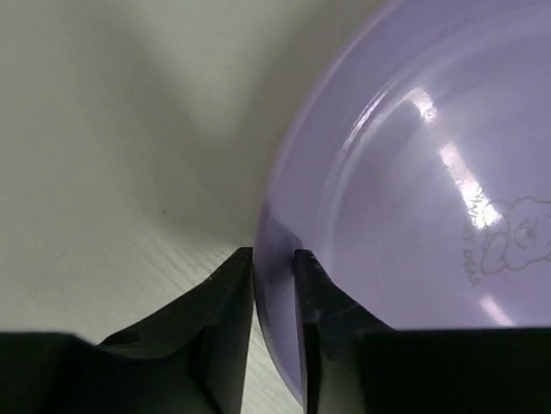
| pixel of the lilac plate | <473, 157> |
| pixel <417, 114> z distance from camera | 141 millimetres |
| farther target (pixel <75, 299>, the countertop at <70, 102>) | pixel <75, 299> |
